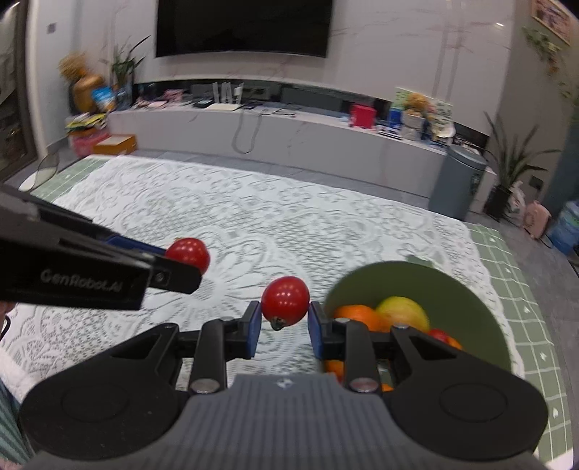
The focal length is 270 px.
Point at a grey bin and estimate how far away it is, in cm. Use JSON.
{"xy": [463, 167], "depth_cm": 112.2}
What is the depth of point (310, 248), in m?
0.395
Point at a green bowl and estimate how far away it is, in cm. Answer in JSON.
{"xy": [453, 309], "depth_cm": 24.6}
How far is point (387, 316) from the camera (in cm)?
24.1
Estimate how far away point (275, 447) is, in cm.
3.7
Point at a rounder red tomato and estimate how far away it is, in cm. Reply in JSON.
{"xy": [191, 252], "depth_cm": 16.8}
